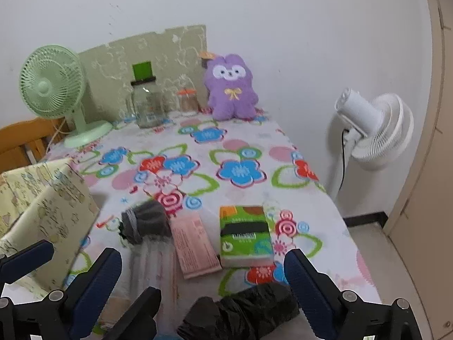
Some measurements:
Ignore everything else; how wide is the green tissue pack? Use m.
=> 0.051 meters.
